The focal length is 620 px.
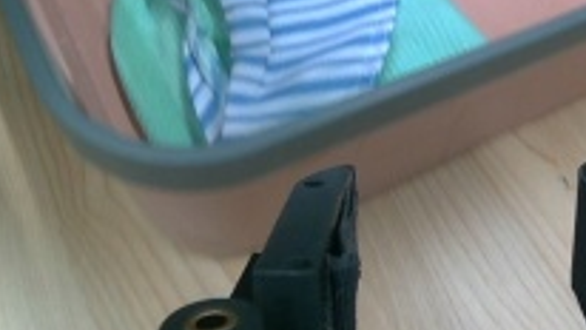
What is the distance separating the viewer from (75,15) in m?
0.275

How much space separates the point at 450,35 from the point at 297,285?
0.189 meters

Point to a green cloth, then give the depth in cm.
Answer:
(425, 12), 24.4 cm

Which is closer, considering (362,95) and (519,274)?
(362,95)

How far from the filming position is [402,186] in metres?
0.242

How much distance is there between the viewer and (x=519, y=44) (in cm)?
16.5

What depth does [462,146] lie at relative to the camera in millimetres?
240

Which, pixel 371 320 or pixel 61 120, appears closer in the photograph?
pixel 61 120

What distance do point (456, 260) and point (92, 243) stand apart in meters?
0.131

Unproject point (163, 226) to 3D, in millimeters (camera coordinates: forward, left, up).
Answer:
(218, 42, -20)

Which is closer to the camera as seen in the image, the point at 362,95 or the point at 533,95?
the point at 362,95

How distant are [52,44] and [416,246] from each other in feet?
0.448

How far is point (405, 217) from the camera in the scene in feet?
0.775

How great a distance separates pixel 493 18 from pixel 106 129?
0.641 ft

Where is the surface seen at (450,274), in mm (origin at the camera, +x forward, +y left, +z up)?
(225, -59, -41)

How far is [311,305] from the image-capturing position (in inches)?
2.84

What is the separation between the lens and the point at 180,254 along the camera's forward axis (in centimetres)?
23.0

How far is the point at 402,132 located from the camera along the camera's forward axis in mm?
192
